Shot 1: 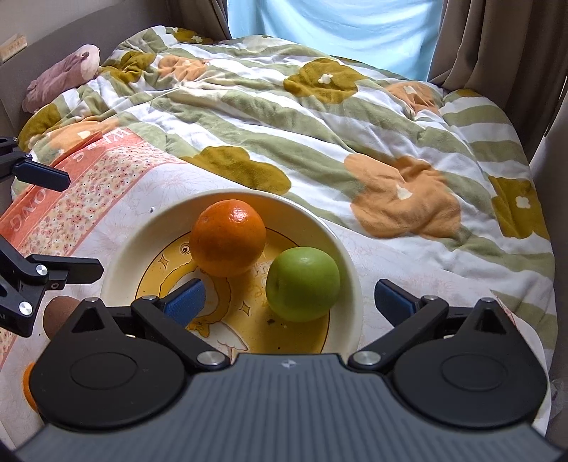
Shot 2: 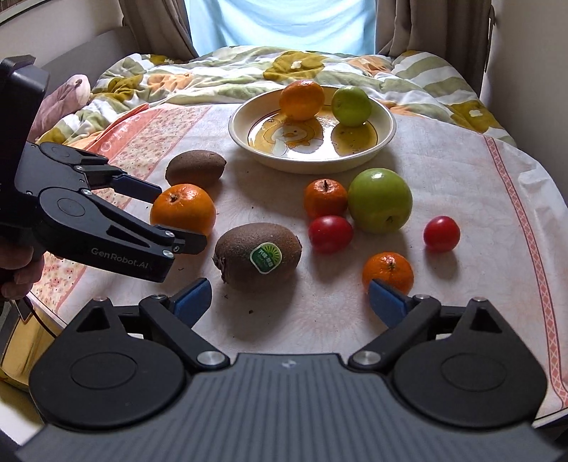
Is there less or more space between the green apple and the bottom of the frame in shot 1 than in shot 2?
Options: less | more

less

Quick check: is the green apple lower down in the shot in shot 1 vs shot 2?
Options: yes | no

yes

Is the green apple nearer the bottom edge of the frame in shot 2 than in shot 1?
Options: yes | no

no

